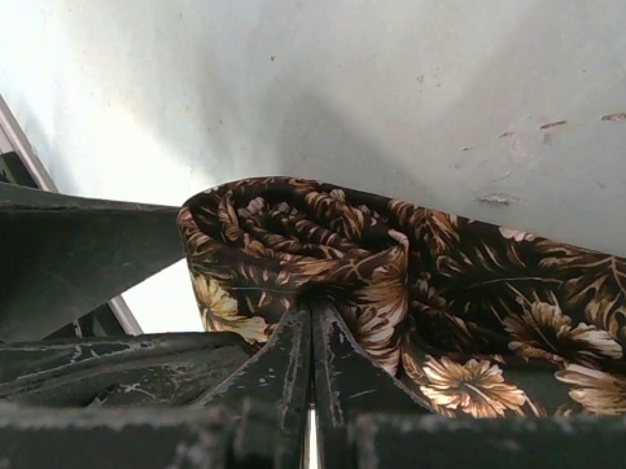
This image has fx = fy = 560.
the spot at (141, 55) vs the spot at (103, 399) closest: The spot at (103, 399).
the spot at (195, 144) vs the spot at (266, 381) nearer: The spot at (266, 381).
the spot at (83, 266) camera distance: 179 mm.
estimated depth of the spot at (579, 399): 109 mm.
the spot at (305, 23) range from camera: 140 mm.
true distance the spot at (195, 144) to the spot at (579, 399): 147 mm.
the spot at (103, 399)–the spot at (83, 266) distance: 61 mm.
